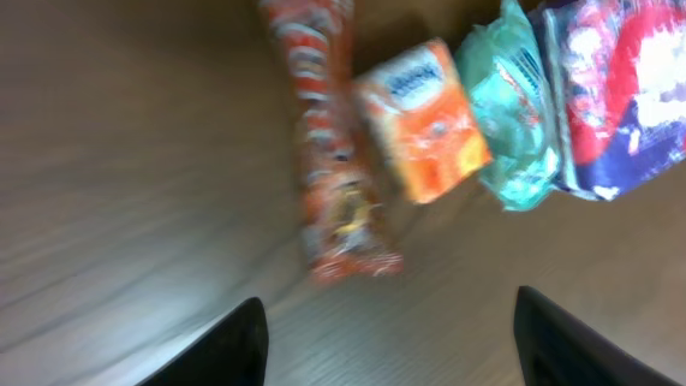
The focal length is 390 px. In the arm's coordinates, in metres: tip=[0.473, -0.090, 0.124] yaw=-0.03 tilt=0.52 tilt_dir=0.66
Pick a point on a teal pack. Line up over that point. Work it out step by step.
Teal pack: pixel (497, 54)
Where the gripper would land: (285, 224)
Error right in the image: about 0.102 m
Error up in the image: about 0.090 m
Image right, in the arm's axes = (cos(yaw), sin(yaw)) = (cos(-0.03), sin(-0.03)) = (1.000, -0.030)
Image up, in the arm's axes = (-sin(yaw), cos(yaw)) = (0.030, 1.000)
Move = error right * image right + error up * image up = 0.102 * (1.000, -0.030) + 0.090 * (0.030, 1.000) = (0.105, 0.087) m
New position = tip + move = (0.473, -0.090) + (0.105, 0.087) = (0.578, -0.003) m
Length of the move = sqrt(0.105^2 + 0.087^2) = 0.136 m
Lined up before moving (within 0.02 m)? 0.136 >= 0.02, so no
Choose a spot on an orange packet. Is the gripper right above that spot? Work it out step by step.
Orange packet: pixel (412, 99)
Where the gripper would land: (285, 224)
Error right in the image: about 0.058 m
Error up in the image: about 0.066 m
Image right, in the arm's axes = (cos(yaw), sin(yaw)) = (cos(-0.03), sin(-0.03)) = (1.000, -0.030)
Image up, in the arm's axes = (-sin(yaw), cos(yaw)) = (0.030, 1.000)
Move = error right * image right + error up * image up = 0.058 * (1.000, -0.030) + 0.066 * (0.030, 1.000) = (0.060, 0.064) m
New position = tip + move = (0.473, -0.090) + (0.060, 0.064) = (0.533, -0.026) m
Length of the move = sqrt(0.060^2 + 0.064^2) = 0.088 m
Lined up (within 0.02 m)? 0.088 >= 0.02, so no
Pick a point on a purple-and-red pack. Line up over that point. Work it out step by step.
Purple-and-red pack: pixel (631, 39)
Where the gripper would land: (285, 224)
Error right in the image: about 0.180 m
Error up in the image: about 0.102 m
Image right, in the arm's axes = (cos(yaw), sin(yaw)) = (cos(-0.03), sin(-0.03)) = (1.000, -0.030)
Image up, in the arm's axes = (-sin(yaw), cos(yaw)) = (0.030, 1.000)
Move = error right * image right + error up * image up = 0.180 * (1.000, -0.030) + 0.102 * (0.030, 1.000) = (0.183, 0.097) m
New position = tip + move = (0.473, -0.090) + (0.183, 0.097) = (0.656, 0.007) m
Length of the move = sqrt(0.183^2 + 0.097^2) = 0.207 m
Lined up before moving (within 0.02 m)? 0.207 >= 0.02, so no
